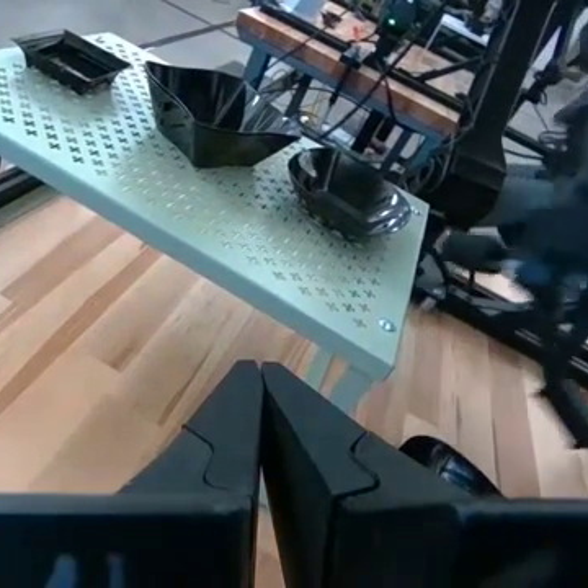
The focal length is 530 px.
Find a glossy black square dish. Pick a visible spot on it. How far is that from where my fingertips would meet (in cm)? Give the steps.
Where the fingertips would meet: at (266, 391), depth: about 11.0 cm
Glossy black square dish: at (204, 92), depth: about 37.6 cm
Forward = object depth - fingertip depth = 37.6 - 11.0 = 26.6 cm
Right of the fingertips: about -1.9 cm
Down from the fingertips: about -16.6 cm
Straight-line distance = sqrt(forward^2 + right^2 + down^2) = sqrt(26.6^2 + (-1.9)^2 + (-16.6)^2) = 31.4 cm
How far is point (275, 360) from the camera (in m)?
0.467
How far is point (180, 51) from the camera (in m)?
3.719
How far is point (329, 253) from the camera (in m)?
0.320
